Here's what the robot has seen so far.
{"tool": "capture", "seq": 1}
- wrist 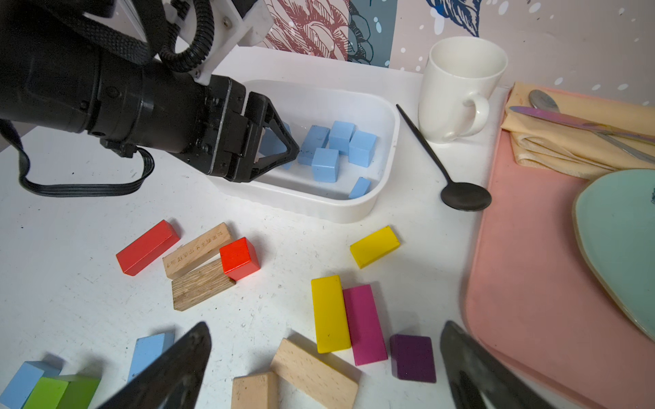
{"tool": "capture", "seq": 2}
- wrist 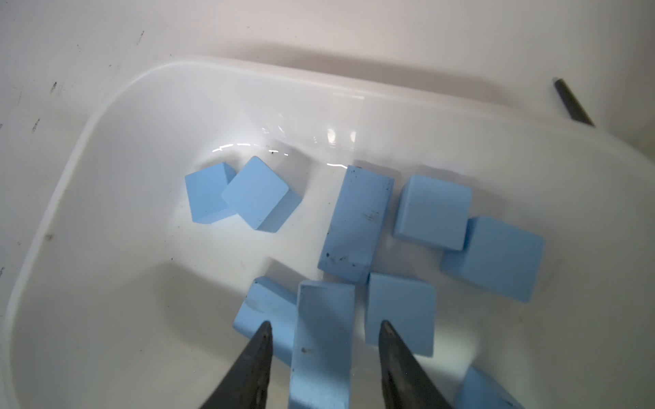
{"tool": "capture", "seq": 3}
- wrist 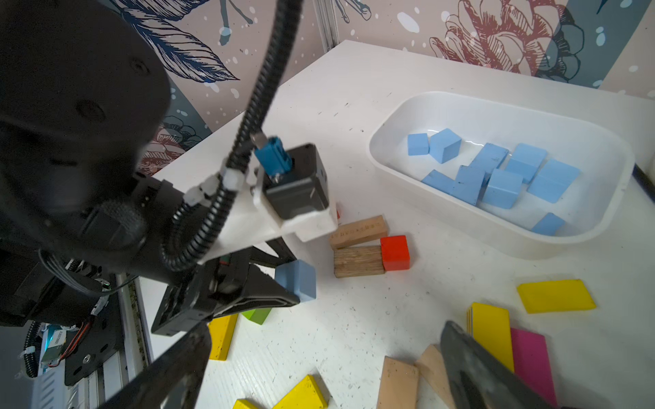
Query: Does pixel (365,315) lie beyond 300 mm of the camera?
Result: No.
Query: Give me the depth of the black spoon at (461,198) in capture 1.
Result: 263 mm.
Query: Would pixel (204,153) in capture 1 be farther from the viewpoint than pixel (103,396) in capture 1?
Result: No.
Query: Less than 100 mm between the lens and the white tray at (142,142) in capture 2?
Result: No.
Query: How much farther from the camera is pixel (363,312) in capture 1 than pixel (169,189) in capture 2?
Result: 61 mm.
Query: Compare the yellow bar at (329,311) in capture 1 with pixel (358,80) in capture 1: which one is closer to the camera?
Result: The yellow bar at (329,311) in capture 1.
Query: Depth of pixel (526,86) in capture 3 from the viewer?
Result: 391 mm.
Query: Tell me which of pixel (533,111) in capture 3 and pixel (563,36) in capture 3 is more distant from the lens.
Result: Pixel (563,36) in capture 3.
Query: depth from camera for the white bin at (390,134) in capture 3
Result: 358 mm.
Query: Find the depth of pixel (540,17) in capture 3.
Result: 375 mm.
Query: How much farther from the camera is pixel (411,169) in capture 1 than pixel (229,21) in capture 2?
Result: 118 mm.
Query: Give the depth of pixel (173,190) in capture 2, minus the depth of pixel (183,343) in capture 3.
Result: 79 mm.
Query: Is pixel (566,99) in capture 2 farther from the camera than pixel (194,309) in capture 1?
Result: No.
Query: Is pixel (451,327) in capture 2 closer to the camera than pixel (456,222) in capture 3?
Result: Yes.
